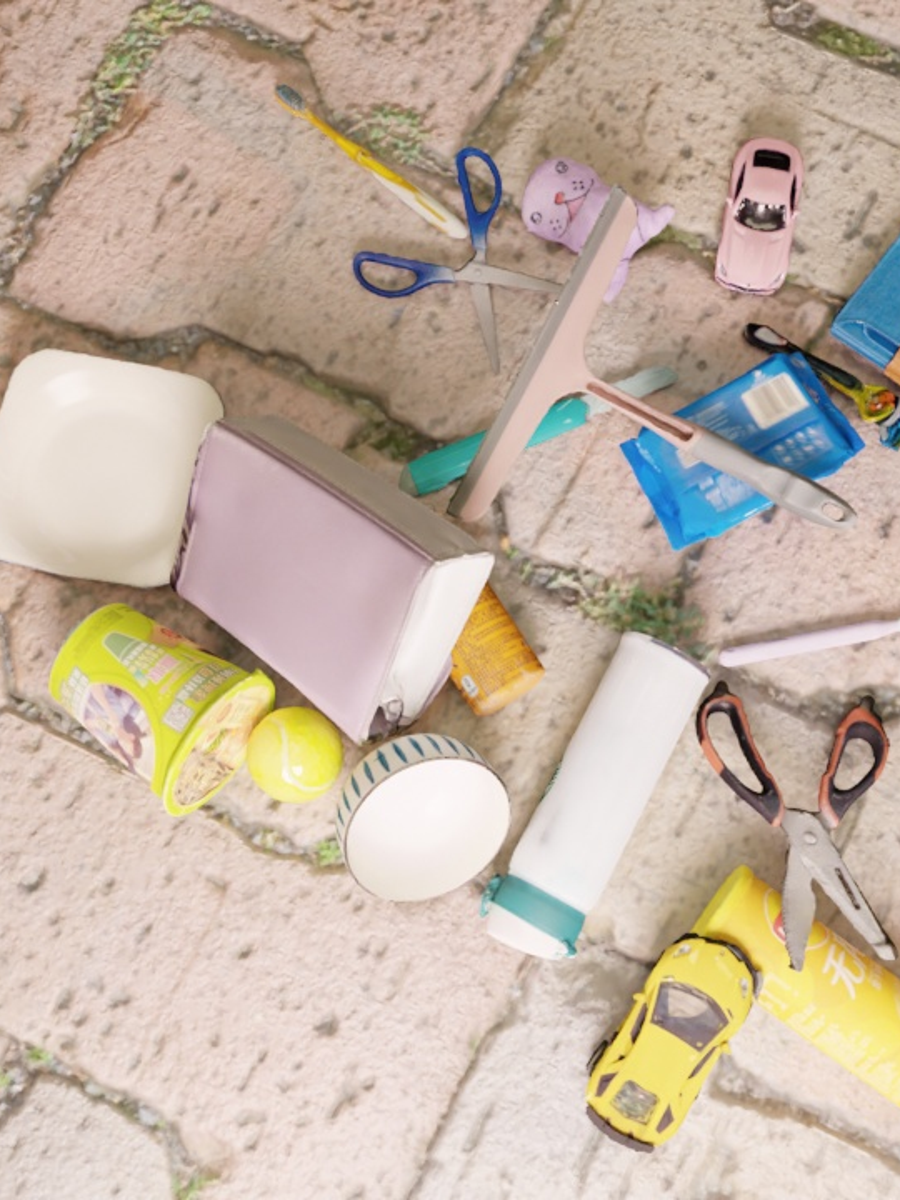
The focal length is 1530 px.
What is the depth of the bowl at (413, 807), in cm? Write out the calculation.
Edges: (337, 817), (510, 817)
Real size ≈ 11.5 cm
Size in the image = 510 - 337 = 173 px
Depth = focal length × real size / size in the image = 1530 × 11.5 / 173 = 101.7 cm
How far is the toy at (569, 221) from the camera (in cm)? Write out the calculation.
Edges: (530, 176), (637, 252)
Real size ≈ 9.7 cm
Size in the image = √((637 - 530)² + (252 - 176)²) = 131 px
Depth = focal length × real size / size in the image = 1530 × 9.7 / 131 = 113.3 cm
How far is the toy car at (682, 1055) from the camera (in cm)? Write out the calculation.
Edges: (729, 942), (608, 1137)
Real size ≈ 14.8 cm
Size in the image = √((729 - 608)² + (1137 - 942)²) = 229 px
Depth = focal length × real size / size in the image = 1530 × 14.8 / 229 = 98.9 cm
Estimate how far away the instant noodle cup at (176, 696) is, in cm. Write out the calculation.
Edges: (86, 617), (240, 768)
Real size ≈ 14.6 cm
Size in the image = √((240 - 86)² + (768 - 617)²) = 216 px
Depth = focal length × real size / size in the image = 1530 × 14.6 / 216 = 103.4 cm
